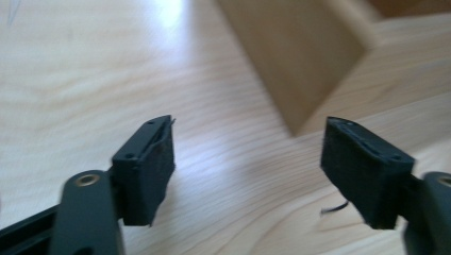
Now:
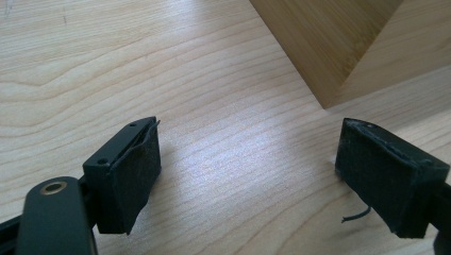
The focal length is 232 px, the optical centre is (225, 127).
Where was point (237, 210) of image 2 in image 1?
[223, 215]
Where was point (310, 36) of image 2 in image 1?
[285, 82]
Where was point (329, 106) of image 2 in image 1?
[297, 136]
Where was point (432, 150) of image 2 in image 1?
hidden
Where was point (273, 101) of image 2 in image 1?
[254, 128]
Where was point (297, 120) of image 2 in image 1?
[271, 145]
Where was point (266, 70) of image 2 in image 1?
[249, 102]
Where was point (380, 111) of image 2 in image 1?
hidden
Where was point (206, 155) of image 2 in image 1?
[199, 168]
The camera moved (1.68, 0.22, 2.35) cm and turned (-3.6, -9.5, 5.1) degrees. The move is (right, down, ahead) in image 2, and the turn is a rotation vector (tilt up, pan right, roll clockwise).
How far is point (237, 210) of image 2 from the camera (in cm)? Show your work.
Match in image 1: (223, 215)
Lens distortion: small
With the camera's turn undone = (223, 215) rotated by (3.6, 9.5, -5.1) degrees = (269, 198)
Disparity in x = 269 - 237 = 32 px
Pixels from centre = 269 - 225 = 44 px
Depth = (focal length * move right - pixels from centre * move ahead) / disparity = (232 * 1.68 - 44 * 2.35) / 32 = (389.76 - 103.4) / 32 = 286.36 / 32 = 8.9 cm
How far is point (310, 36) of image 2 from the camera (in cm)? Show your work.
Match in image 1: (285, 82)
Lens distortion: small
With the camera's turn undone = (285, 82) rotated by (3.6, 9.5, -5.1) degrees = (324, 56)
Disparity in y = 56 - 36 = 20 px
Pixels from centre = 56 - 127 = -71 px
Depth = (focal length * move down - pixels from centre * move ahead) / disparity = (232 * 0.22 - (-71) * 2.35) / 20 = (51.04 - (-166.85)) / 20 = 217.89 / 20 = 10.9 cm
